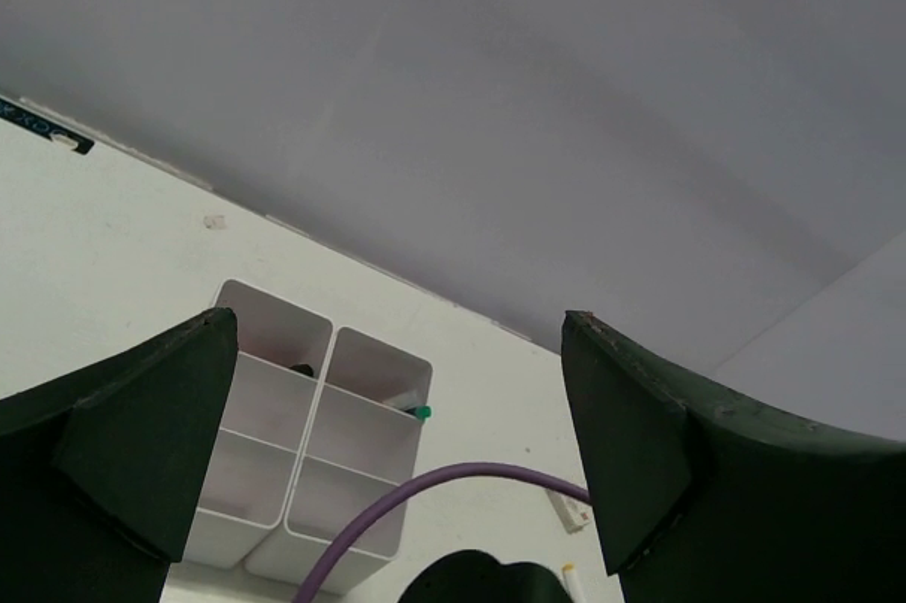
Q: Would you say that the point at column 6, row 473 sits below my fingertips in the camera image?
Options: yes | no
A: yes
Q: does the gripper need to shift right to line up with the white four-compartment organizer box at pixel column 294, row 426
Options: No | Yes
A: No
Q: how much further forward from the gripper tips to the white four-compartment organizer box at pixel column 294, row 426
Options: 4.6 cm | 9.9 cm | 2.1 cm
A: 9.9 cm
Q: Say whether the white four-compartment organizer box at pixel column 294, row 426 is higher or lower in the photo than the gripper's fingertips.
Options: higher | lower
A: lower
